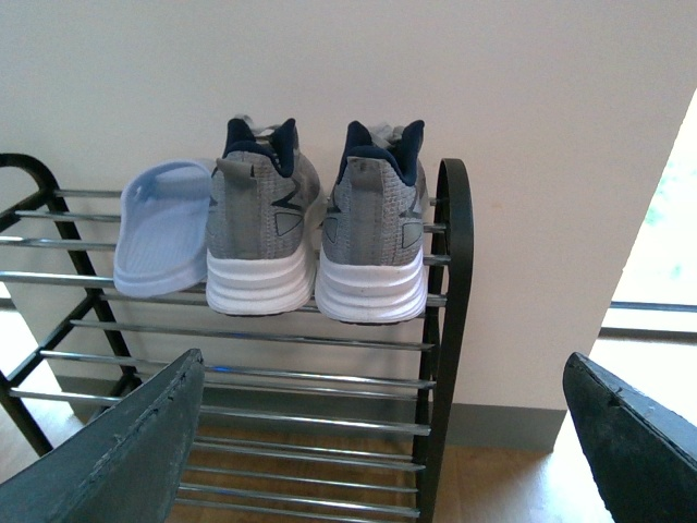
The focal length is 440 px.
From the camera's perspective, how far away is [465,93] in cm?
45.6

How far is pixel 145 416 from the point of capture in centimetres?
7.5

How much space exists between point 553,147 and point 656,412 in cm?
46.4

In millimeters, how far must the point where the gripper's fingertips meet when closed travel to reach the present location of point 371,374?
645

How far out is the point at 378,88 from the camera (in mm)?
462

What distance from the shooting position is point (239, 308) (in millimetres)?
328

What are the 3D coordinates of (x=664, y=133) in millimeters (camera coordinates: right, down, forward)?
(339, -143, 460)

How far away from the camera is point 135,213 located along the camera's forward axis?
0.407m

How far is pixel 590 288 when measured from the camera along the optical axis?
568 millimetres

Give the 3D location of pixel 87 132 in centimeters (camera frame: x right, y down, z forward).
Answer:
(-32.0, -16.5, 52.7)

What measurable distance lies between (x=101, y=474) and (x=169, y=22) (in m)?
0.502

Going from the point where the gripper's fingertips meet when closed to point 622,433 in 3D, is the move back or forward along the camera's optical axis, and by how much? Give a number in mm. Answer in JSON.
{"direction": "back", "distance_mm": 21}

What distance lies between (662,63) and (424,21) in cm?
23.9

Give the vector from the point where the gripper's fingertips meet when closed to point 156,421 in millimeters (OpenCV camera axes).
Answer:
(-42, 5, -23)

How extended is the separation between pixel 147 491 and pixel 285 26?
461 mm

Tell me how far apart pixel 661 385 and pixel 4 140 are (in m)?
1.233

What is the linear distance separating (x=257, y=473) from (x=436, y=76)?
69.0cm

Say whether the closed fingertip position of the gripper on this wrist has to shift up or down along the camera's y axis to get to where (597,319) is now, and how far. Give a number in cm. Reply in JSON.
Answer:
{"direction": "down", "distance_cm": 5.1}

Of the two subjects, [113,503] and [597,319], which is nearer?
[113,503]

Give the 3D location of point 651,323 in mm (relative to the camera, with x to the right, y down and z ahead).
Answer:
(758, 141, 1075)

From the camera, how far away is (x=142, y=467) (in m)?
0.074

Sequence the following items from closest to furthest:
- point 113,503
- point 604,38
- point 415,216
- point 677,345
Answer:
point 113,503
point 415,216
point 604,38
point 677,345

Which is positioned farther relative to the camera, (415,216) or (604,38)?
(604,38)

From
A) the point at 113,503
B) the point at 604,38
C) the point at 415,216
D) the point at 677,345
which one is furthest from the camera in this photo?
the point at 677,345

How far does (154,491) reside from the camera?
0.257 feet

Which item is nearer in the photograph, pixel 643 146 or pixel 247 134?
pixel 247 134

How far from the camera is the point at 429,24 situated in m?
0.424
